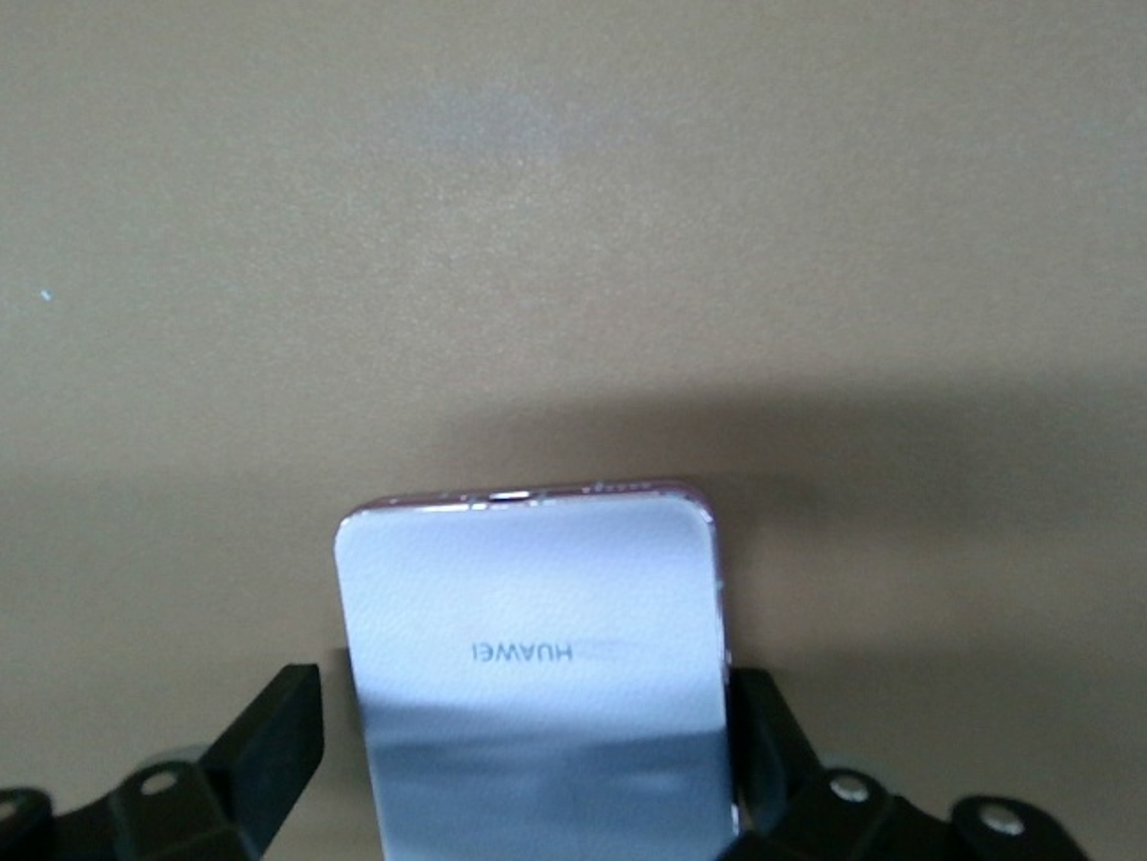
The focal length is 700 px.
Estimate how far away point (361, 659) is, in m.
0.133
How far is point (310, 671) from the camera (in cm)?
14.4
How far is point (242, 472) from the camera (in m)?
0.151
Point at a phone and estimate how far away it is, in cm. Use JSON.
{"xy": [534, 635], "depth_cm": 12.7}
